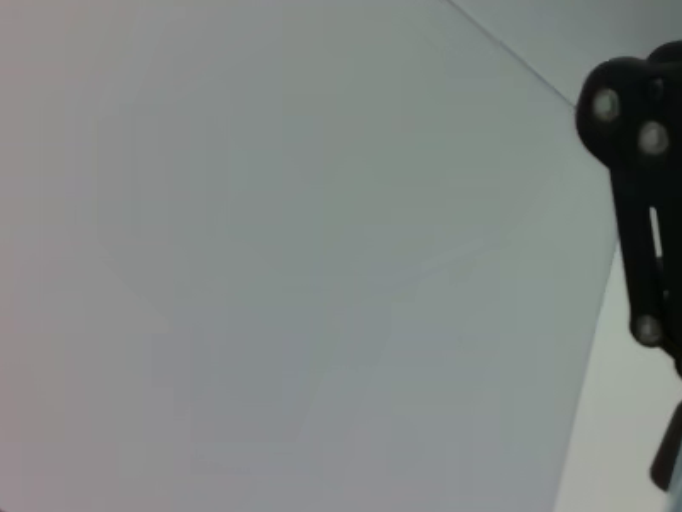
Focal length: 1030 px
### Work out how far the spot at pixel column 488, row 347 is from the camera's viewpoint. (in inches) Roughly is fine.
20 in

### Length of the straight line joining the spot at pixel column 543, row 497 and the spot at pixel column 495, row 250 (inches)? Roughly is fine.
5 in

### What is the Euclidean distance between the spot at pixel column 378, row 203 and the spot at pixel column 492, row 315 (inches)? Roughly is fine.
3 in

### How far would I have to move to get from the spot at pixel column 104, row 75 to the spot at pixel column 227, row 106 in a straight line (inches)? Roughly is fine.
2 in

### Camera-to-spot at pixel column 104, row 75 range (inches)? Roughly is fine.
16 in

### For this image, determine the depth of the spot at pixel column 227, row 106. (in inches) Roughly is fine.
18 in

